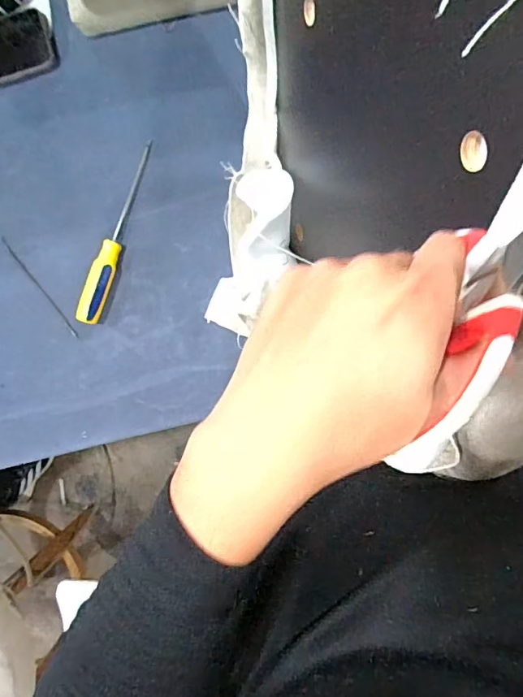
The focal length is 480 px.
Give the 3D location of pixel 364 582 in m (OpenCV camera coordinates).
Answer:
(0.063, 0.144, 0.295)

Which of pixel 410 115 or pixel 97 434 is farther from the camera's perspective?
pixel 97 434

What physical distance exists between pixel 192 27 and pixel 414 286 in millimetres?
600

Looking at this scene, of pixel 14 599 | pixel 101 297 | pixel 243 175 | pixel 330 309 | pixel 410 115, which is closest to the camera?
pixel 330 309

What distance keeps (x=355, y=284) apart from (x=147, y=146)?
21.42 inches

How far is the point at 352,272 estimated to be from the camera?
0.653 ft

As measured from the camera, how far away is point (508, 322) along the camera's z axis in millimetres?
186

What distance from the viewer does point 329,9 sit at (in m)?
0.40

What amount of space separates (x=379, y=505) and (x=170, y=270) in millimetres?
431

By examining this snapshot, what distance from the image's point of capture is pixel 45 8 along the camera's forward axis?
2.058ft

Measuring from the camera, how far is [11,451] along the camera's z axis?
0.68 metres

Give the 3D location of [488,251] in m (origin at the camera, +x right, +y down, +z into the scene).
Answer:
(0.098, -0.042, 0.207)

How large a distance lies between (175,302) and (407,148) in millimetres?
349

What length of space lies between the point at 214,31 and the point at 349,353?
591 mm

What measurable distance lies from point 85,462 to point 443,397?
1473 millimetres

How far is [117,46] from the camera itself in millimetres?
633

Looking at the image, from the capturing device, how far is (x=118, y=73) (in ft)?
2.09

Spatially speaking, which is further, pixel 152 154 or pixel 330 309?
pixel 152 154

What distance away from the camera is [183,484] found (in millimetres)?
233

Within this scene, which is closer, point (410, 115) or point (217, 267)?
point (410, 115)

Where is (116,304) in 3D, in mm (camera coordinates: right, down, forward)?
(-197, -60, 648)

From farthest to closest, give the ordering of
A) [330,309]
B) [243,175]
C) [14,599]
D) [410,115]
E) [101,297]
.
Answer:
[14,599] → [101,297] → [243,175] → [410,115] → [330,309]

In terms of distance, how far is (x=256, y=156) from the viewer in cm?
54.2
